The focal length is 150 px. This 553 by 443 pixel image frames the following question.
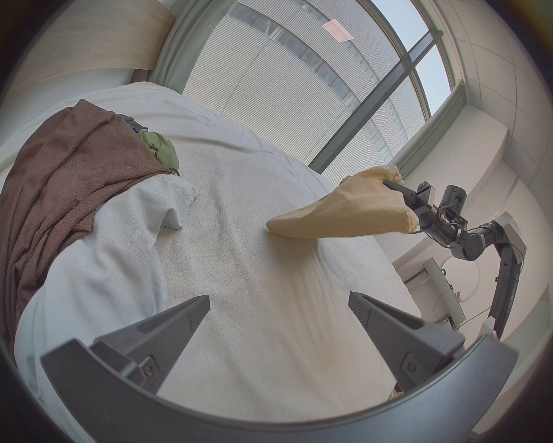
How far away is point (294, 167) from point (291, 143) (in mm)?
527

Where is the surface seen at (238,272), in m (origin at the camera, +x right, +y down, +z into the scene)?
(-0.055, 0.076, 0.213)

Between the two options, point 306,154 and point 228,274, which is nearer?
point 228,274

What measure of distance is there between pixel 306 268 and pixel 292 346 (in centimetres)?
16.9

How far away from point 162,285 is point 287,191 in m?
0.475

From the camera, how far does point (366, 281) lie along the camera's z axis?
0.443m

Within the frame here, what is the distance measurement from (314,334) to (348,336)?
10.6 centimetres

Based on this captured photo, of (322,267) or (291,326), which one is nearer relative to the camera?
(291,326)

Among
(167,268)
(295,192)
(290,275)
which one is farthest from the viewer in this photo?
(295,192)

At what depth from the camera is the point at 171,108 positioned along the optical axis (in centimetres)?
45.1

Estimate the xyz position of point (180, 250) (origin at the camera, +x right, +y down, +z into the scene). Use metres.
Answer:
(-0.127, 0.038, 0.176)

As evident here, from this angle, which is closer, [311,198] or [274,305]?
[274,305]

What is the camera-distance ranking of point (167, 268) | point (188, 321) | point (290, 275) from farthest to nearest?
point (290, 275) > point (167, 268) > point (188, 321)

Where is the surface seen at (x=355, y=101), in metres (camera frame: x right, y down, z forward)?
(0.765, -1.153, 1.075)

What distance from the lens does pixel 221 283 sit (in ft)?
0.606

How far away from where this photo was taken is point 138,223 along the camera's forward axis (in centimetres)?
12.2

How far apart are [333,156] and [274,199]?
1232mm

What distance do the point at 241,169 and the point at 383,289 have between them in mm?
698

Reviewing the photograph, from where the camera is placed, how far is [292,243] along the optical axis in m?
0.345

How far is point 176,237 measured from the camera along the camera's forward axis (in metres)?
0.185

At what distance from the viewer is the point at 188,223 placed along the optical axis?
0.694 feet

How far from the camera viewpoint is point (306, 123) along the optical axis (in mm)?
1165

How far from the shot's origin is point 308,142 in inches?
51.08
